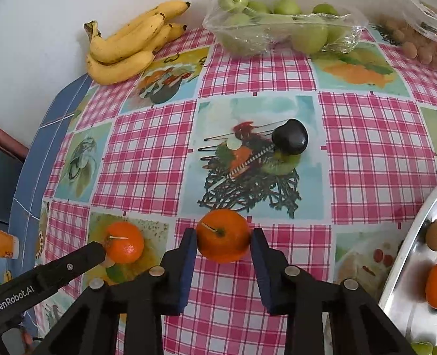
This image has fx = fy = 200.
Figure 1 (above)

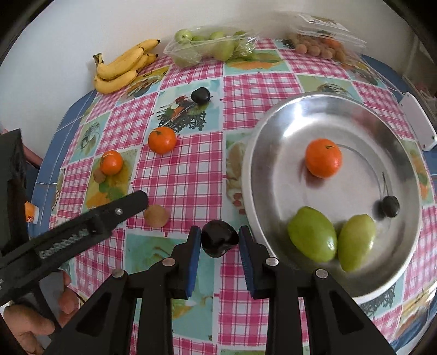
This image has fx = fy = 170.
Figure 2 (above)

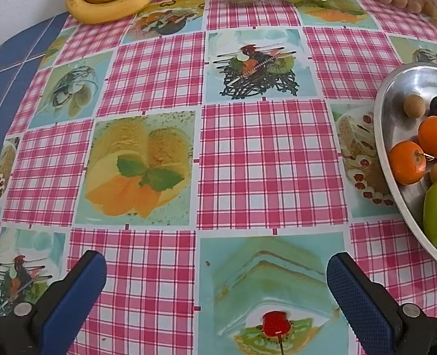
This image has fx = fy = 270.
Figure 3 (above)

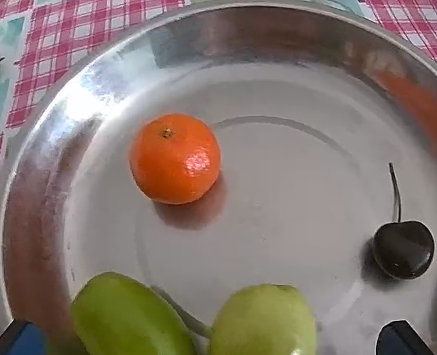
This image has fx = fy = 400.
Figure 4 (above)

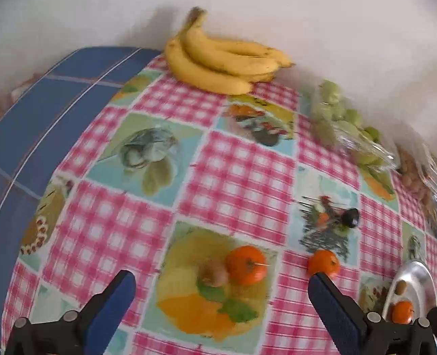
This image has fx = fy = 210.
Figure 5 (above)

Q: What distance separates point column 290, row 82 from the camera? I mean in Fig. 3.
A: The picture puts point column 290, row 82 at a depth of 26.1 cm.
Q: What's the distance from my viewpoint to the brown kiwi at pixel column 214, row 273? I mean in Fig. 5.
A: Along the camera's viewing axis, the brown kiwi at pixel column 214, row 273 is 16.6 cm out.
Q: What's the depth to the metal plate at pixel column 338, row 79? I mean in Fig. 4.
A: From where the picture was taken, the metal plate at pixel column 338, row 79 is about 20.6 cm away.
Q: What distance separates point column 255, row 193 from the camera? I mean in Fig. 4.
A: The depth at point column 255, row 193 is 18.7 cm.
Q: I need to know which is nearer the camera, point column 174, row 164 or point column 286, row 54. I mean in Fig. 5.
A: Looking at point column 174, row 164 and point column 286, row 54, what sits nearer the lens is point column 174, row 164.
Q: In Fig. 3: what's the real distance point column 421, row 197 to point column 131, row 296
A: A string stretched from point column 421, row 197 to point column 131, row 296 would measure 26.9 cm.
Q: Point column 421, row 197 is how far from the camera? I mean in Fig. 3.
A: From where the picture was taken, point column 421, row 197 is about 19.2 cm away.
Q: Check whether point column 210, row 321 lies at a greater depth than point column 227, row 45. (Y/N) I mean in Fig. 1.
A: N.
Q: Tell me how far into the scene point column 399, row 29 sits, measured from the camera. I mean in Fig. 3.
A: Relative to the camera, point column 399, row 29 sits at a depth of 27.7 cm.
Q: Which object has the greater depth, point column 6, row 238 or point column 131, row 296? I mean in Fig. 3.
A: Given point column 6, row 238 and point column 131, row 296, the farther one from the lens is point column 6, row 238.
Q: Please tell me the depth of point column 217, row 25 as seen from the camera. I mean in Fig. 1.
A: The range from the camera to point column 217, row 25 is 17.0 cm.
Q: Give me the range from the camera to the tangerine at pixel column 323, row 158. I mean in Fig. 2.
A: Along the camera's viewing axis, the tangerine at pixel column 323, row 158 is 13.3 cm out.
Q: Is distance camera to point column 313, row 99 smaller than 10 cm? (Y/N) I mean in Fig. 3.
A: N.
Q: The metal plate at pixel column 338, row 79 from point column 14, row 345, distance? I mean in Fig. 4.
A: The distance from the metal plate at pixel column 338, row 79 to point column 14, row 345 is 19.6 cm.
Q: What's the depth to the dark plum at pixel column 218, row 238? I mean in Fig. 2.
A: Measured from the camera, the dark plum at pixel column 218, row 238 is 12.0 cm away.
